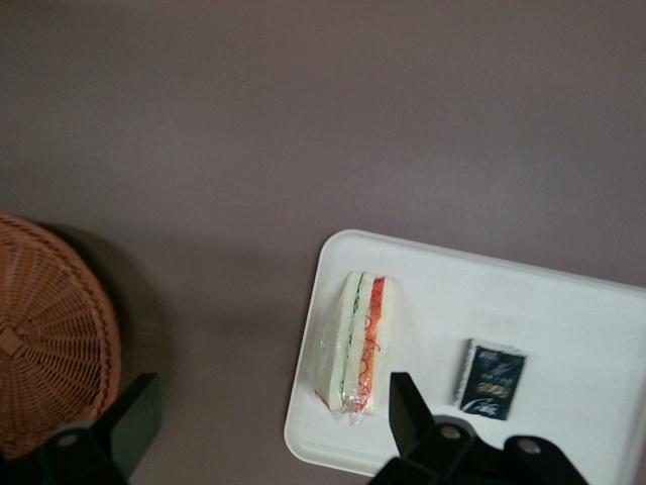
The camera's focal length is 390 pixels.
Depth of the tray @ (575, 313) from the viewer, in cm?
42 cm
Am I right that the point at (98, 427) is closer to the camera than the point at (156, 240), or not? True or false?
True
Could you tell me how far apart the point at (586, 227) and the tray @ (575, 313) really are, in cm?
9 cm
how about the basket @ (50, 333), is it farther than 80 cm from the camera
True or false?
False
